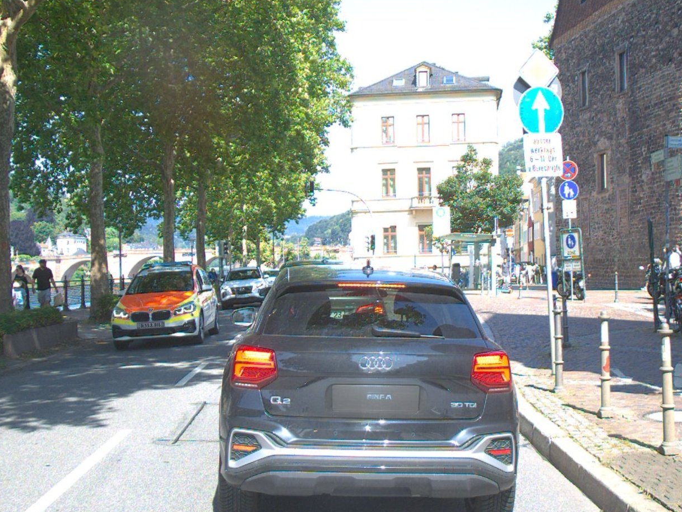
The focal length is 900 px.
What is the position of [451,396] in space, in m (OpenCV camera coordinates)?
(0.60, 0.73, 4.89)

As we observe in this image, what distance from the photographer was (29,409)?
33.7ft

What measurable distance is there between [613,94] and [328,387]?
45581 mm

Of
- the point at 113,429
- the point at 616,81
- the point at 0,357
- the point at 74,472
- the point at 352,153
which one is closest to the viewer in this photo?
the point at 74,472

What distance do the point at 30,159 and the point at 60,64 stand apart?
11.1m

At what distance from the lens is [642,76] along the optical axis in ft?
145

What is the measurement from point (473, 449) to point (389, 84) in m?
67.4

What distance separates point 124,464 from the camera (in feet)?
23.0

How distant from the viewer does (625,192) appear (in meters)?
46.0

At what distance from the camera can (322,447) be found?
4.85 meters

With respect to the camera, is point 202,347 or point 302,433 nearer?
point 302,433

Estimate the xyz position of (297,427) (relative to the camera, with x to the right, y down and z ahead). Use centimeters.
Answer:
(-24, 88, 490)

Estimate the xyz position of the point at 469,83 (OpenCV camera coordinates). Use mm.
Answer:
(9836, -12559, 69320)

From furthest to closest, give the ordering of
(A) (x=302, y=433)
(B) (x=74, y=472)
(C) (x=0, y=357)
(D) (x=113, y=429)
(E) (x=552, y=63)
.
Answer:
1. (C) (x=0, y=357)
2. (E) (x=552, y=63)
3. (D) (x=113, y=429)
4. (B) (x=74, y=472)
5. (A) (x=302, y=433)

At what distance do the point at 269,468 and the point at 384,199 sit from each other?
212 ft

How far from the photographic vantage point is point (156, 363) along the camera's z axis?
49.1ft

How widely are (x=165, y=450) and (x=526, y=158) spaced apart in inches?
221

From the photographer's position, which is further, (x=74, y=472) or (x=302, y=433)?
(x=74, y=472)

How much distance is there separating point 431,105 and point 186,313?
52877 mm

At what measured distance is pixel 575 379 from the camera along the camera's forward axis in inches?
410

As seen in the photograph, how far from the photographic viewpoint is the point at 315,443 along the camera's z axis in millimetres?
4865

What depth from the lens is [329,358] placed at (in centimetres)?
486

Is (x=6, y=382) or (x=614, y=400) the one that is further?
(x=6, y=382)
